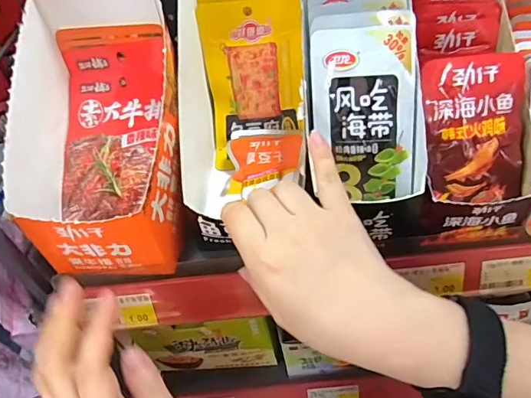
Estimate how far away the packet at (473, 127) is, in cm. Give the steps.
Edge pixels: (472, 55), (472, 203)
True size ≈ 10.1 cm
Size in pixels = 203 - 55 = 148 px
Focal length ≈ 440 px
Depth = focal length × true size / size in pixels = 440 × 10.1 / 148 = 30.0 cm
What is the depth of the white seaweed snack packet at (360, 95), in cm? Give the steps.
Edge pixels: (357, 14), (375, 203)
True size ≈ 13.2 cm
Size in pixels = √((375 - 357)² + (203 - 14)²) = 190 px
Depth = focal length × true size / size in pixels = 440 × 13.2 / 190 = 30.6 cm
